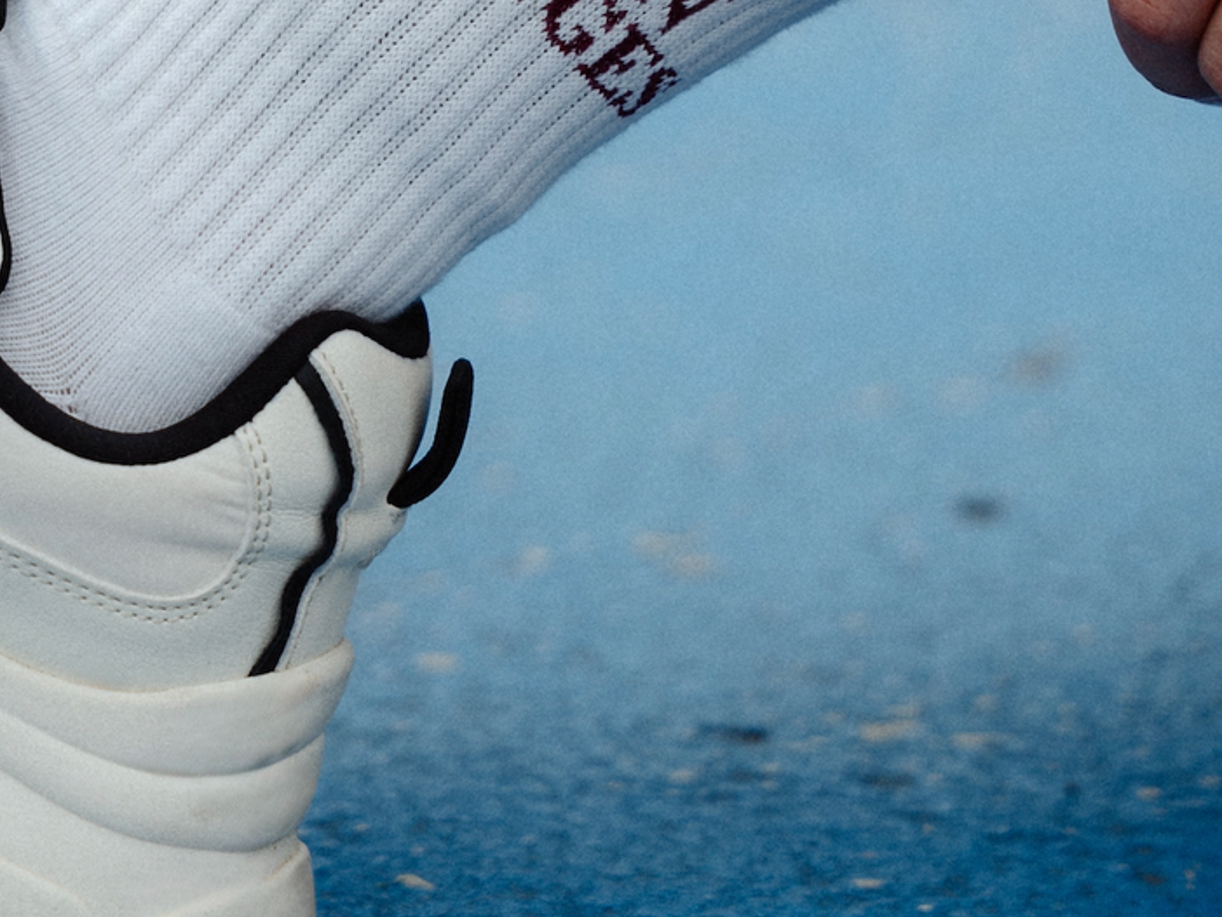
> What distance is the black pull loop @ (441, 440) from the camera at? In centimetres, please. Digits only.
74.3
